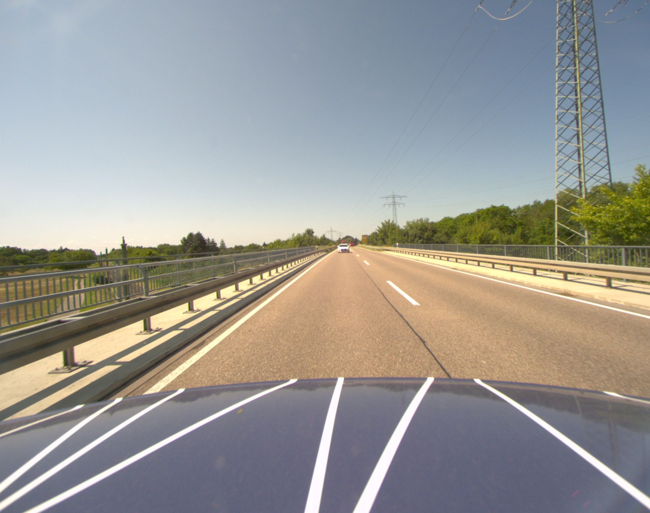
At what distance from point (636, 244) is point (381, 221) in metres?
65.0

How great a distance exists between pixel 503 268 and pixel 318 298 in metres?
9.06

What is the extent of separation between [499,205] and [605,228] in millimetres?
63983

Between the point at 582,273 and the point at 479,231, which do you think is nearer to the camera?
the point at 582,273

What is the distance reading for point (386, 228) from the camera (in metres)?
72.9

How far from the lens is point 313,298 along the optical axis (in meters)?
8.16

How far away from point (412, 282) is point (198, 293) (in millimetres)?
7353

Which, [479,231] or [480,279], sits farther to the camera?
[479,231]

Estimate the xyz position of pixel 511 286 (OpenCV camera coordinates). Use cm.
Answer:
(615, 98, 840)

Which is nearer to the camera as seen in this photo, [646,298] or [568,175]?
[646,298]

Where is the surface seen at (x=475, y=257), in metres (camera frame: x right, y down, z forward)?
(7.50, 0.04, 12.72)

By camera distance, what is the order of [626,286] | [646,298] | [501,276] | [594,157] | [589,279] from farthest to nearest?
[594,157] → [501,276] → [589,279] → [626,286] → [646,298]

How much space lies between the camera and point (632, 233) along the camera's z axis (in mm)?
9549

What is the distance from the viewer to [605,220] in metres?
10.6

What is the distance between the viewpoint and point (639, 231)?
31.9 feet

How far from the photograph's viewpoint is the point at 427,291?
325 inches

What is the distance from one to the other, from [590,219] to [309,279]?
1283 centimetres

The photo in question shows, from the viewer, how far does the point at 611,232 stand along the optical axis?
10.4 metres

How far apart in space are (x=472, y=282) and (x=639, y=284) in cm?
430

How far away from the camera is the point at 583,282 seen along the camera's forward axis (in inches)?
300

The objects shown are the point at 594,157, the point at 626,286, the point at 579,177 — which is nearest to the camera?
the point at 626,286

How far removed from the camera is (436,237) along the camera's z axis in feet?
166

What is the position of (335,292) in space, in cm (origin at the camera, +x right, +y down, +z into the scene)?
(38, 121, 913)
